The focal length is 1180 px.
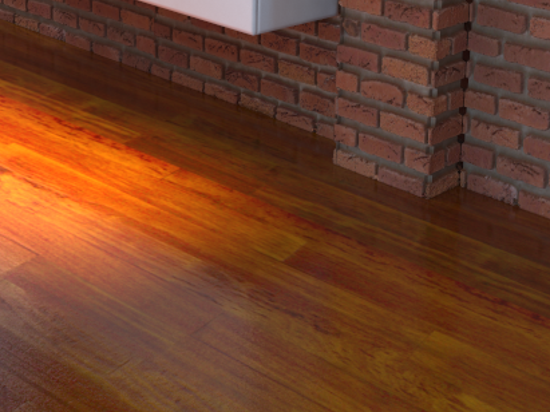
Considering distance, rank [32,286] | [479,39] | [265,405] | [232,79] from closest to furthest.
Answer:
[265,405]
[32,286]
[479,39]
[232,79]

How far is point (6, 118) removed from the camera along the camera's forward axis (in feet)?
12.2

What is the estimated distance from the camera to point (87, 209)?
312cm

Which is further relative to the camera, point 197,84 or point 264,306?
point 197,84

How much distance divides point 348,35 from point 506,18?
18.6 inches

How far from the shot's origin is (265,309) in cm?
265

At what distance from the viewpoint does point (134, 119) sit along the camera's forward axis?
12.2 feet

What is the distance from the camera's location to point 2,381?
241 cm

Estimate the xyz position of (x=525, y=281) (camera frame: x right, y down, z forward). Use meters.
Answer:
(0.58, 0.18, 2.75)

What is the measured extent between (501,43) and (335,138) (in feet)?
1.93

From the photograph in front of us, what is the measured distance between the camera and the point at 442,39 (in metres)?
3.02

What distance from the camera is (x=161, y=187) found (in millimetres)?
3244

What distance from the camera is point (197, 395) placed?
7.72 feet

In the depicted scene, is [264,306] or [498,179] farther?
[498,179]

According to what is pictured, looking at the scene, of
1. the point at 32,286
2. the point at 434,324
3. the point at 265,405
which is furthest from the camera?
the point at 32,286

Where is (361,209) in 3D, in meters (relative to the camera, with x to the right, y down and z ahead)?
(0.23, 0.01, 3.12)

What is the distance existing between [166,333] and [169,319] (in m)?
0.06

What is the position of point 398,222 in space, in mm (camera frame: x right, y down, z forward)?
(312, 43, 3041)

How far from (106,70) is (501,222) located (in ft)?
5.62

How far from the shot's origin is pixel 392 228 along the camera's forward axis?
9.88 ft

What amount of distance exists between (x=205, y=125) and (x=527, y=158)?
3.53 ft

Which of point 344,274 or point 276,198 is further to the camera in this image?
point 276,198

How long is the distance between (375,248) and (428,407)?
26.2 inches
